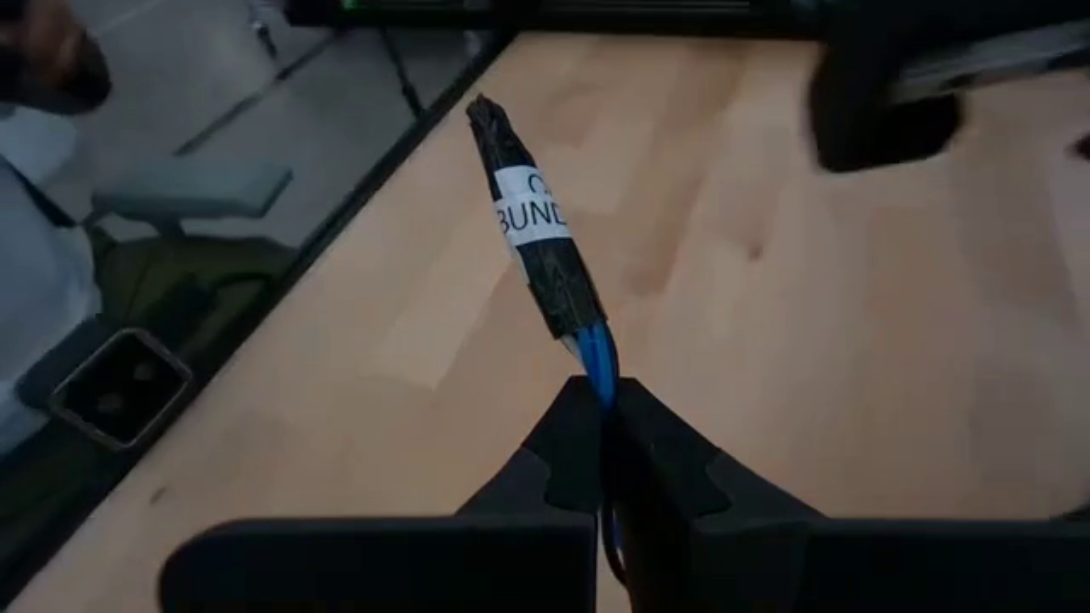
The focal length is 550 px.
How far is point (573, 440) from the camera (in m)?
0.08
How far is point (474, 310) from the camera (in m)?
0.29
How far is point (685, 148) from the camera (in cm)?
35.4
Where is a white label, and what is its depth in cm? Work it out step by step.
Position in the image: (528, 211)
Opposite edges: (500, 222), (559, 213)
Size in the image = √((559 - 500)² + (222 - 213)²) = 60 px
Real size ≈ 1.2 cm
Depth = focal length × real size / size in the image = 550 × 1.2 / 60 = 11.0 cm
